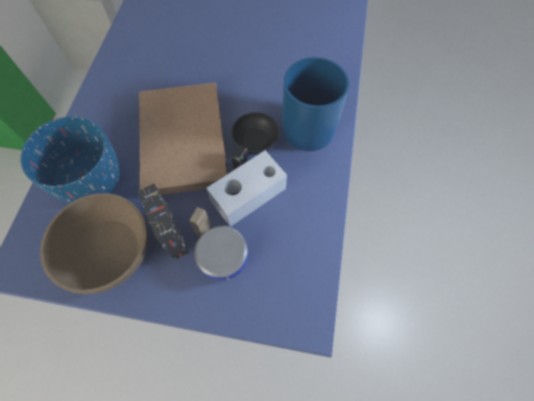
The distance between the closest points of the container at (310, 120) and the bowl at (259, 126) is 1.0 centimeters.
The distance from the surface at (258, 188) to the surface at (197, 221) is 11.5 centimeters.
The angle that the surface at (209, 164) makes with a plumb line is 90 deg.
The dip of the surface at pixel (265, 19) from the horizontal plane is 0 deg.
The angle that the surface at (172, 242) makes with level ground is 90 deg.
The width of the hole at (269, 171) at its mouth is 2.2 centimeters.
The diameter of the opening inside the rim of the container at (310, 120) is 10.0 centimeters.
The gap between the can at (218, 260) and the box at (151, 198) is 1.4 centimeters.
